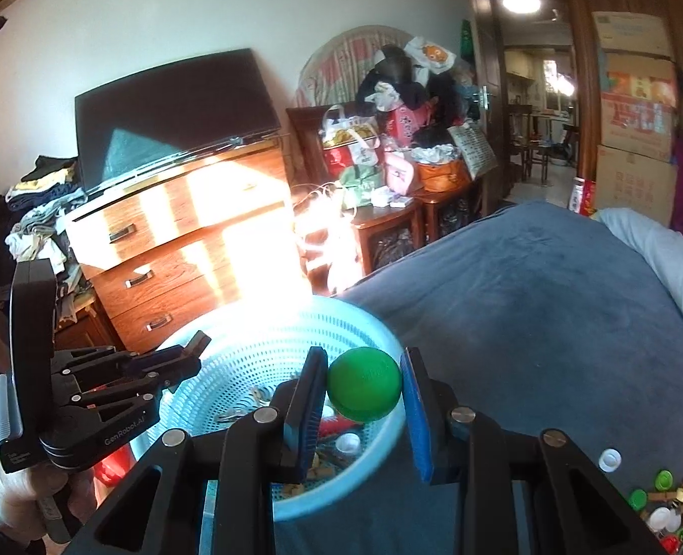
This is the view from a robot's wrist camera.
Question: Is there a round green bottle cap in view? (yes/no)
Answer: yes

